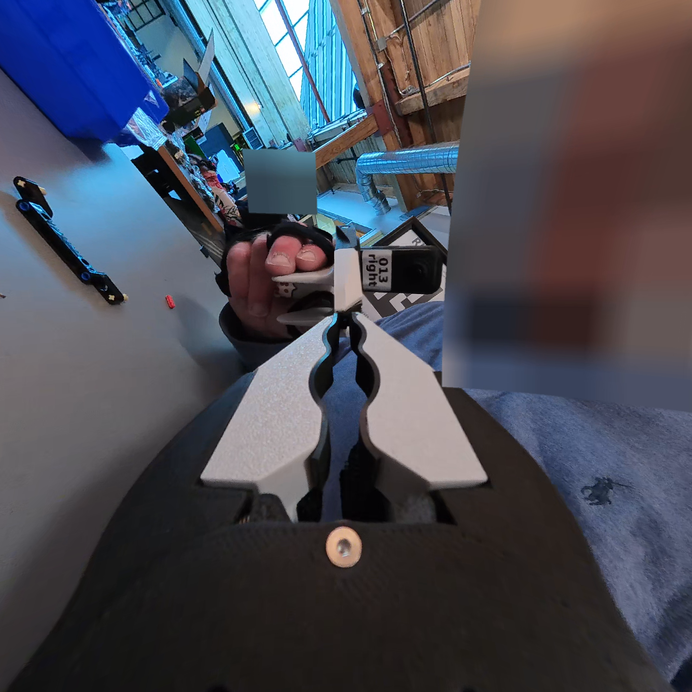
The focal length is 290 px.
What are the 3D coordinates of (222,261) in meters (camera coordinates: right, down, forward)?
(-0.105, -0.072, 0.246)

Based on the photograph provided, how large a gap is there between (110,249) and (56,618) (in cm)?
25.5

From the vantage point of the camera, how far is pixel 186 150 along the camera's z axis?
87.45 inches

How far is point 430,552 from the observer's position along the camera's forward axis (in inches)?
1.91

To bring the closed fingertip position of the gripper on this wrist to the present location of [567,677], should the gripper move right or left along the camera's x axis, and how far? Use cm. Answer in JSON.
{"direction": "right", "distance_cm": 2.8}

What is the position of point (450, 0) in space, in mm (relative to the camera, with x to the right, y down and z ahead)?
(957, -3155, 2654)

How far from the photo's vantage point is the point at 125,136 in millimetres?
343

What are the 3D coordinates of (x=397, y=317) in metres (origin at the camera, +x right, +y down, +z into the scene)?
(0.073, -0.040, 0.410)

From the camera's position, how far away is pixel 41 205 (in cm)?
18.3

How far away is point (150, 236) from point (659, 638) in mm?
527

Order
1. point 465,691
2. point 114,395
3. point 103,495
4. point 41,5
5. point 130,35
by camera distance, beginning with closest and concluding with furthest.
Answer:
1. point 465,691
2. point 103,495
3. point 114,395
4. point 41,5
5. point 130,35

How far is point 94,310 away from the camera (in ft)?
0.592

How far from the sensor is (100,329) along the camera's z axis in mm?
174

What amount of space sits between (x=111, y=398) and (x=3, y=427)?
0.162 feet

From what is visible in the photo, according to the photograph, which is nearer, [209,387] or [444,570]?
[444,570]

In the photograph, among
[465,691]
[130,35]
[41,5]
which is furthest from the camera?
[130,35]

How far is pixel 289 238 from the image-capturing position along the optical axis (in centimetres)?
20.9

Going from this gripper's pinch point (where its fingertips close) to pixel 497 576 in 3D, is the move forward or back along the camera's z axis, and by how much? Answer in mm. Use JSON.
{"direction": "back", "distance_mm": 106}

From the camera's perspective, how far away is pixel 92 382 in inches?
5.76

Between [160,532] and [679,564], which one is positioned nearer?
[160,532]

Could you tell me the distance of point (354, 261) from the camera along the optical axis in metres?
0.184

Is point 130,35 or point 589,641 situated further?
point 130,35

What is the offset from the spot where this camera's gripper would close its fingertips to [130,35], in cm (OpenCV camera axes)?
(-369.0, -531.1, 482.3)

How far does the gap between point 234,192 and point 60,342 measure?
12.970ft

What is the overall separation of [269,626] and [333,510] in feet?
0.535

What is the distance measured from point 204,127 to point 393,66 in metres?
2.441

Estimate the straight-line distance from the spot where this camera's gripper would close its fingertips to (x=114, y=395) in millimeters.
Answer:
130
